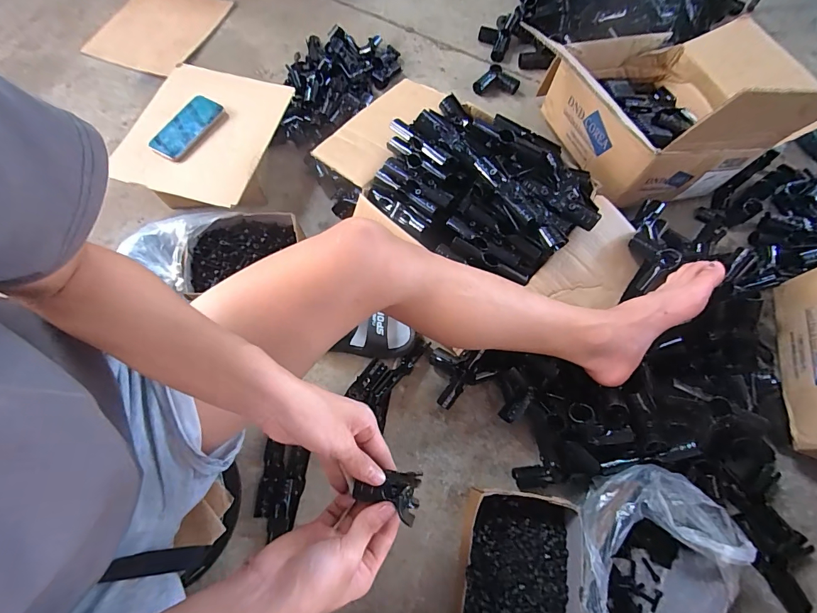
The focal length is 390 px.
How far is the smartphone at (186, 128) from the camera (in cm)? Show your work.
Edges: (160, 155), (214, 101)
Actual span across the line of sight ≈ 14.8 cm
Apparent span = √((214 - 160)² + (155 - 101)²) = 76 px
Distance from the camera = focal length · actual span / apparent span = 390 · 14.8 / 76 = 75.9 cm
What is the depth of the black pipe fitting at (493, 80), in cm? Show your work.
Edges: (473, 83), (520, 83)
Actual span across the line of sight ≈ 11.3 cm
Apparent span = 520 - 473 = 47 px
Distance from the camera = focal length · actual span / apparent span = 390 · 11.3 / 47 = 93.8 cm
